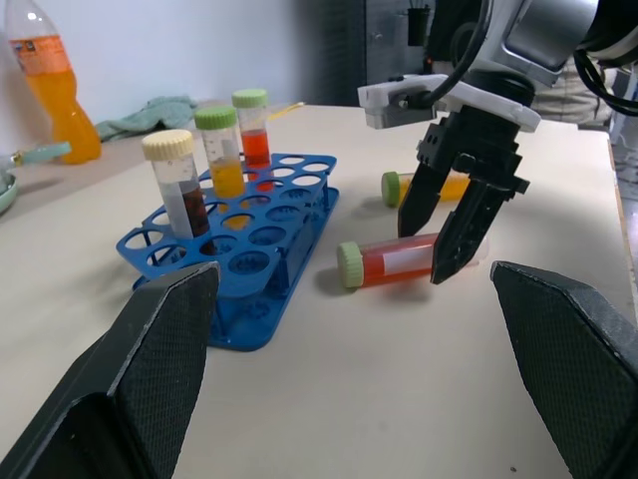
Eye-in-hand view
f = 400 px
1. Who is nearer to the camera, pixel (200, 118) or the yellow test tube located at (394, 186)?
Pixel (200, 118)
